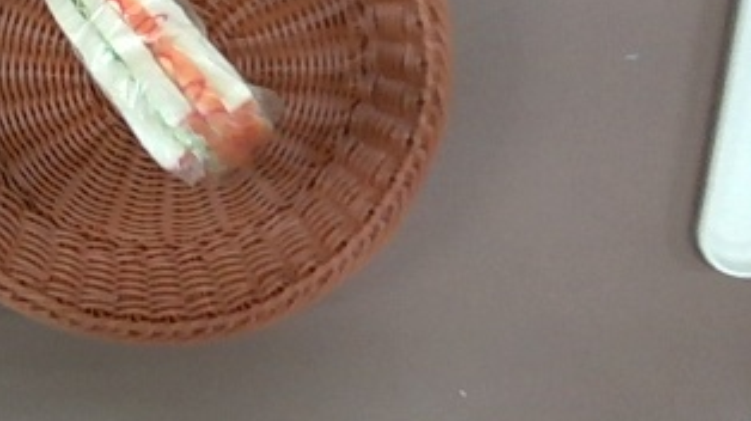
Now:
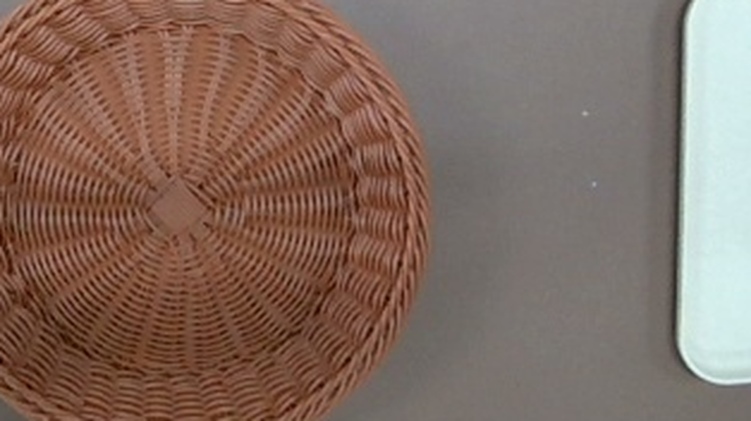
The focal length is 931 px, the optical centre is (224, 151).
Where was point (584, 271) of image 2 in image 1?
[608, 152]
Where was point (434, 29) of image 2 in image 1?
out of view
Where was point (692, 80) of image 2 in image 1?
out of view
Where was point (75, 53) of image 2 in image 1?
out of view
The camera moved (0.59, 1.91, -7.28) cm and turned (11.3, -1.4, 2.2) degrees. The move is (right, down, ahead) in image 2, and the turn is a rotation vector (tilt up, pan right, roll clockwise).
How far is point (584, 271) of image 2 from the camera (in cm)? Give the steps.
Match in image 1: (608, 152)
Lens distortion: small
Corrected for the turn = (608, 152) rotated by (-11.3, 1.4, -2.2) degrees = (646, 323)
Shift in x = 646 - 584 = 62 px
Pixels from centre = 646 - 224 = 422 px
Depth = (focal length × move right - pixels from centre × move ahead) / shift = (931 × 0.59 - 422 × (-7.28)) / 62 = (549.29 - (-3072.16)) / 62 = 3621.45 / 62 = 58.4 cm
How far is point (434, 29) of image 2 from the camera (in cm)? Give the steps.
Match in image 1: out of view, so can't triangulate
Depth by eye ≈ 56.7 cm
